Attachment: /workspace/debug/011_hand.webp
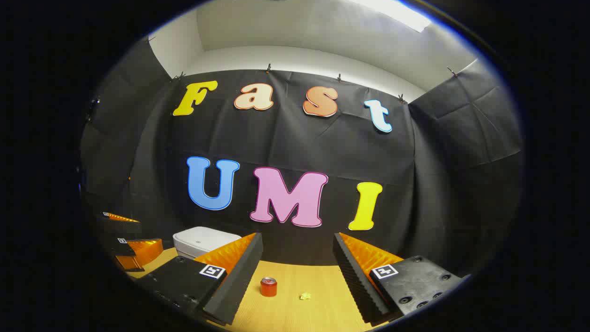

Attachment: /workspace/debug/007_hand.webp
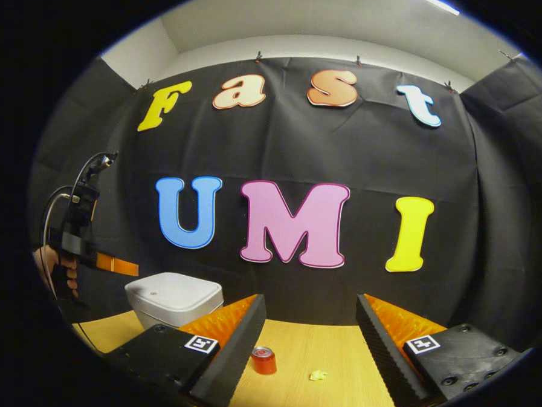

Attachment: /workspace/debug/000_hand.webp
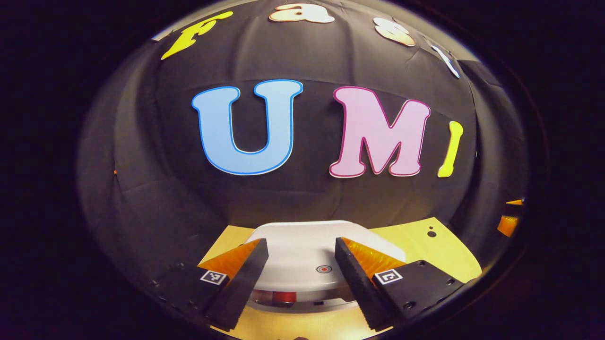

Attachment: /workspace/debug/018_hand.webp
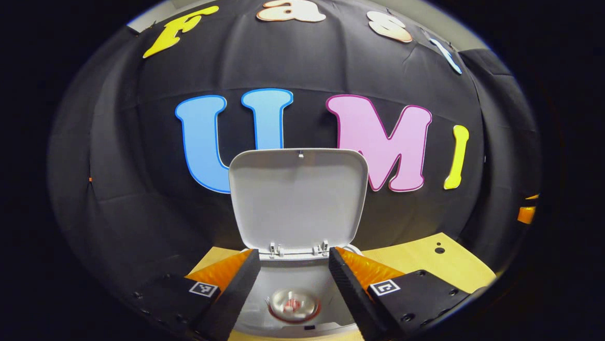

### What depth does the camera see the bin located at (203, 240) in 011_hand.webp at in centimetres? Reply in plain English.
Its depth is about 36.9 cm.

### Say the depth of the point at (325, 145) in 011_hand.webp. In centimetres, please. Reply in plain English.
I'd say 77.1 cm.

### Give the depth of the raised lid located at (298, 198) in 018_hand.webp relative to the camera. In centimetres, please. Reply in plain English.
I'd say 22.7 cm.

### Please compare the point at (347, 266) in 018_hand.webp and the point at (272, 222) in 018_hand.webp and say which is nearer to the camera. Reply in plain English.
The point at (347, 266) in 018_hand.webp sits closer.

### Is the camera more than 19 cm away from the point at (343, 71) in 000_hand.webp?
yes

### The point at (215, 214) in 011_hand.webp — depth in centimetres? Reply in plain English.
That's 71.2 cm.

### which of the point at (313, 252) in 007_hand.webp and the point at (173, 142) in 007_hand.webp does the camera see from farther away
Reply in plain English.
The point at (173, 142) in 007_hand.webp is farther.

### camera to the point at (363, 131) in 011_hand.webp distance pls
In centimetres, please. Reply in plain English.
It's roughly 79.1 cm from the lens.

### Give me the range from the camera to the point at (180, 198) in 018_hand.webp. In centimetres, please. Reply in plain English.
Depth: 42.8 cm.

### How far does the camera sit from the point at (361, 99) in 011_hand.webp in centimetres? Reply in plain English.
Maybe 83.4 cm.

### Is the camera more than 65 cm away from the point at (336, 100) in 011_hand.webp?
yes

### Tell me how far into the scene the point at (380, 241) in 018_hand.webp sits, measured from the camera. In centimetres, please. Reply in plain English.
I'd say 55.2 cm.

